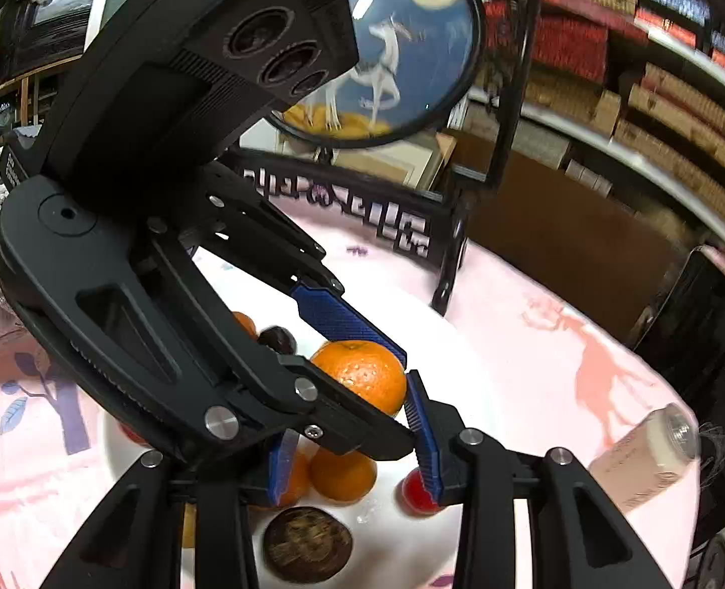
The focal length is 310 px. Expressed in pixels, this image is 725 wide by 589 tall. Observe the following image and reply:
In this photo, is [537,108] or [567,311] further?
[537,108]

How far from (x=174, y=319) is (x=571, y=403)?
31.8 centimetres

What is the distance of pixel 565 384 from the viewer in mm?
255

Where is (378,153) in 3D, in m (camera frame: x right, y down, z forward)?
(0.068, -0.575, 1.166)

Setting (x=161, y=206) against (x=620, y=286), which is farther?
(x=620, y=286)

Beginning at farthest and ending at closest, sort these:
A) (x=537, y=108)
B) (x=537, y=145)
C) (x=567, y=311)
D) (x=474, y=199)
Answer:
(x=537, y=145) → (x=537, y=108) → (x=567, y=311) → (x=474, y=199)

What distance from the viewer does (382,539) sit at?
129 millimetres

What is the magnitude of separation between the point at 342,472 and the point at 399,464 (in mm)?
55

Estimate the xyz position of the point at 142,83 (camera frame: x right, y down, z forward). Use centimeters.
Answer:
(-4.1, -4.0, 3.6)

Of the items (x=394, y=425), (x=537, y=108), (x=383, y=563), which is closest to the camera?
(x=394, y=425)

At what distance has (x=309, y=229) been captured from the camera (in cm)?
40.0

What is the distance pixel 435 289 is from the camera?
315 millimetres

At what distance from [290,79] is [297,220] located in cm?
34.8

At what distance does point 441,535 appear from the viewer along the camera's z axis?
123 millimetres

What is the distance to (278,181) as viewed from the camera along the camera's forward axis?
1.293 ft

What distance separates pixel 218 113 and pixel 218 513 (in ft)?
0.34

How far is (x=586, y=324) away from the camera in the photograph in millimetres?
344

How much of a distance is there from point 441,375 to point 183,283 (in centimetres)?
19.7

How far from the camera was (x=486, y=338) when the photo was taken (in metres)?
0.29

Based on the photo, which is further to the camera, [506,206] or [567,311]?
[506,206]

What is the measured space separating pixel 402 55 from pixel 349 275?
0.25 metres

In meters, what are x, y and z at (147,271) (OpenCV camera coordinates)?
(-0.056, -0.006, 0.066)

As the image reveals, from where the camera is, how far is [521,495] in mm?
64
